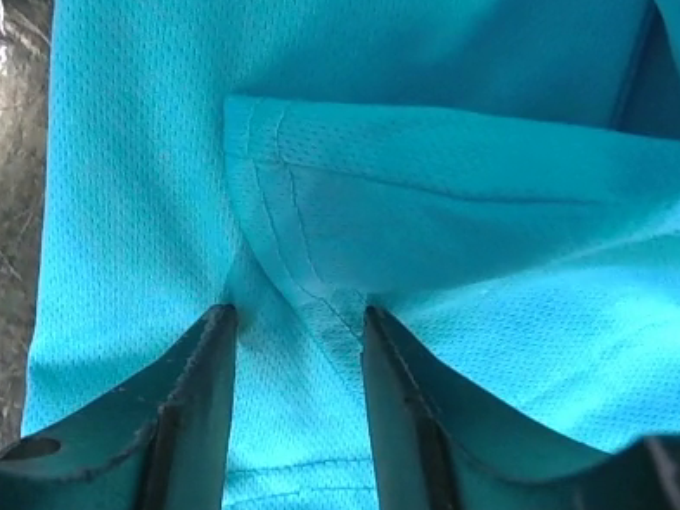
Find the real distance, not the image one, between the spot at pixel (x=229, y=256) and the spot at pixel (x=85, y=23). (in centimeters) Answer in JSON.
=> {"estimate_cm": 5.2}
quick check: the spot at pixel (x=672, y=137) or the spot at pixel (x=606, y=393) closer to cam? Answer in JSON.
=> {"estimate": "spot at pixel (x=672, y=137)"}
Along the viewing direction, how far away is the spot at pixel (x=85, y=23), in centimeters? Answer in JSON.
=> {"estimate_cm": 11.6}
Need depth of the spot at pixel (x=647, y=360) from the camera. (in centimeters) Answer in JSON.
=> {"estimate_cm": 15.2}
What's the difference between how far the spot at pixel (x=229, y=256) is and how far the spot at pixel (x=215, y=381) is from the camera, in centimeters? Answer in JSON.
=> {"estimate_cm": 2.1}
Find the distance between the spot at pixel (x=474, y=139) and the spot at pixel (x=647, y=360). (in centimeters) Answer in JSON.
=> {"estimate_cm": 6.8}
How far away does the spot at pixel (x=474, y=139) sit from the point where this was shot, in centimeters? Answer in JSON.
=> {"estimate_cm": 12.4}
